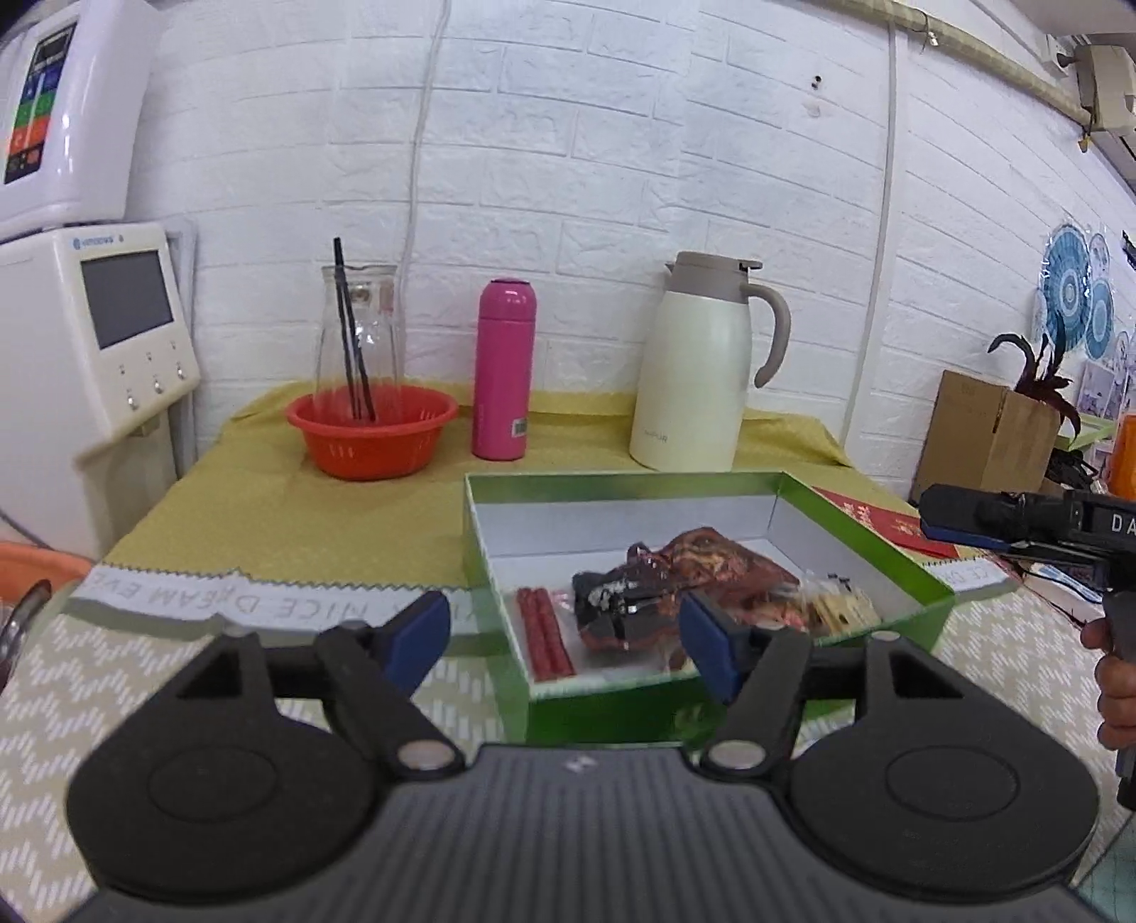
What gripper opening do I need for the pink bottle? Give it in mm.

62

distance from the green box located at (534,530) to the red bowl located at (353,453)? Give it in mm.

205

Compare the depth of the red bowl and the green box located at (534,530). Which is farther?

red bowl

